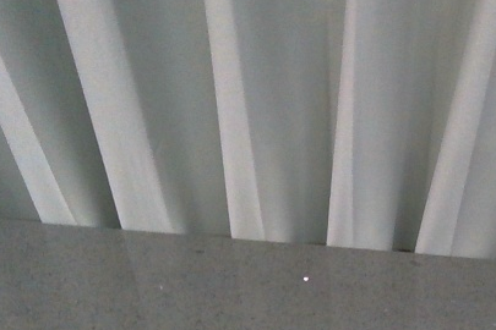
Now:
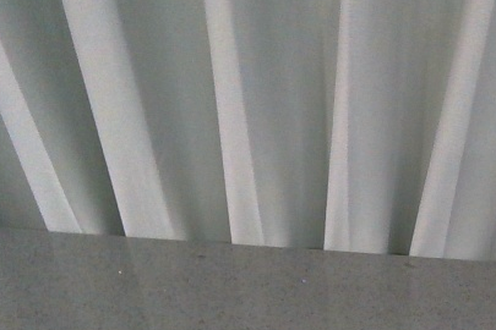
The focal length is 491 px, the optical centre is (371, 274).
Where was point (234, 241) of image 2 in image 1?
[234, 235]
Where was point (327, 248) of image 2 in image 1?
[330, 244]
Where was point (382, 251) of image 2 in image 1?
[387, 247]
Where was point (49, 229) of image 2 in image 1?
[43, 220]
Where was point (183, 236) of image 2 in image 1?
[180, 229]
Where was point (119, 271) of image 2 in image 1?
[114, 267]
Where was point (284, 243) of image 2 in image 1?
[286, 238]
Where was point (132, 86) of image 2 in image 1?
[127, 74]
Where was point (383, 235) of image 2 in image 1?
[389, 231]
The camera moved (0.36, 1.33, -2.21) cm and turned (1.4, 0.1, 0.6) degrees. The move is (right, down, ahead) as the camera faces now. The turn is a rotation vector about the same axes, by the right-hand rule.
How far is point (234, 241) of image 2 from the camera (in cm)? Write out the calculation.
Match in image 1: (234, 235)
Lens distortion: small
Without the rotation = (234, 235) rotated by (-1.4, -0.1, -0.6) degrees = (233, 248)
Shift in y = 248 - 241 = 7 px, too small to triangulate
Depth by eye ~ 70.4 cm
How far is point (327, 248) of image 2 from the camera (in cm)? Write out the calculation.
Match in image 1: (330, 244)
Lens distortion: small
Without the rotation = (330, 244) rotated by (-1.4, -0.1, -0.6) degrees = (329, 256)
Shift in y = 256 - 248 = 8 px, too small to triangulate
Depth by eye ~ 69.5 cm
